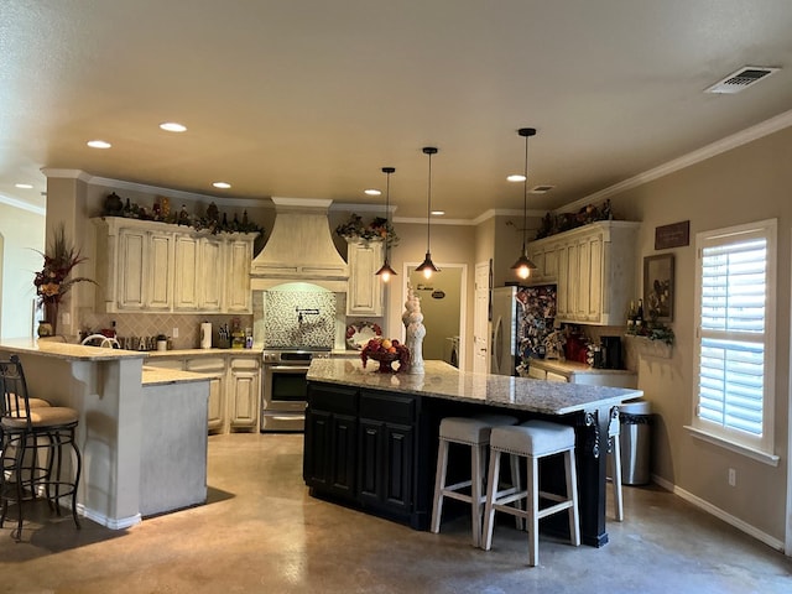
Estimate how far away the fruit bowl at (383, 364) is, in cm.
484.8
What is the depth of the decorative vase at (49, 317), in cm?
603.7
